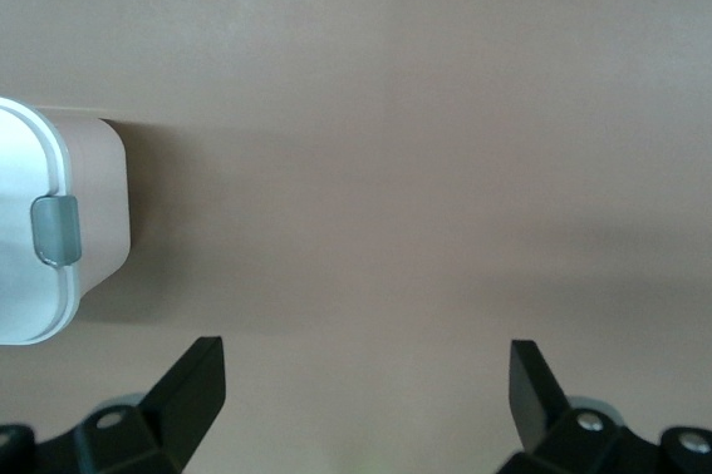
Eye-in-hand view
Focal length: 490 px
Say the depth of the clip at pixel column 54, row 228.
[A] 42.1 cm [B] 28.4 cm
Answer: A
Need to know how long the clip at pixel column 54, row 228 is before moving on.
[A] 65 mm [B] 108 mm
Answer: A
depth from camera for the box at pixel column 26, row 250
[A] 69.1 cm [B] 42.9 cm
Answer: B
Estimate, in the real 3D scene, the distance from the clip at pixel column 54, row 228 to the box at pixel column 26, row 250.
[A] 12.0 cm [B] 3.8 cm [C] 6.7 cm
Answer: B
